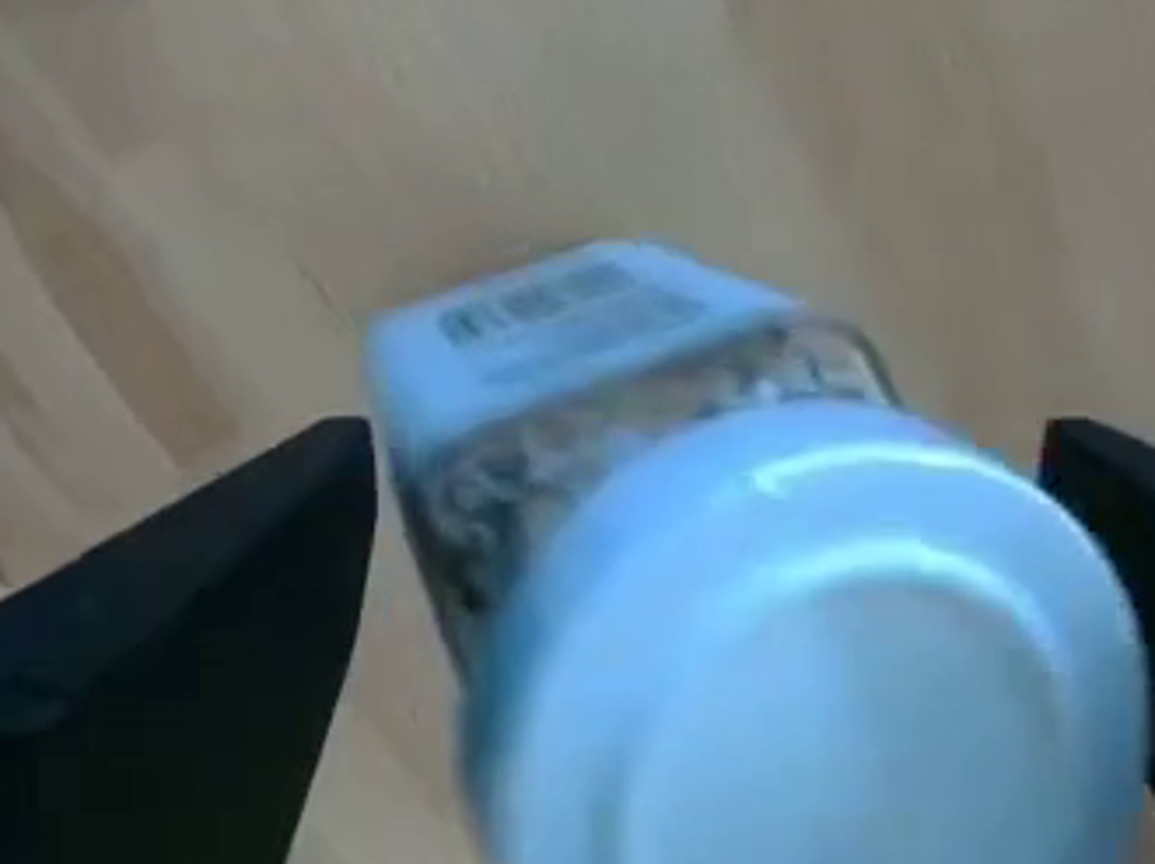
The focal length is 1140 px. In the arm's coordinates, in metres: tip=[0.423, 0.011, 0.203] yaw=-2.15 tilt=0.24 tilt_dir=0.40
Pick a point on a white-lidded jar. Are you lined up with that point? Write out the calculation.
White-lidded jar: at (789, 631)
Spot straight below the gripper: (716, 464)
Offset right in the image ≈ 0.009 m
Offset up in the image ≈ 0.007 m, after correcting for the viewing angle (in raw pixels, the point is below the landing spot)
Image right, in the arm's axes = (cos(yaw), sin(yaw)) = (cos(-2.15), sin(-2.15)) = (-0.547, -0.837)
Image up, in the arm's axes = (-sin(yaw), cos(yaw)) = (0.837, -0.547)
Move = offset right × image right + offset up × image up = 0.009 × (-0.547, -0.837) + 0.007 × (0.837, -0.547) = (0.001, -0.011) m
Target = tip + move = (0.423, 0.011) + (0.001, -0.011) = (0.424, 0.000) m
Distance to move = √(0.001² + (-0.011)²) = 0.011 m
Lined up (within 0.02 m)? 0.011 < 0.02, so yes
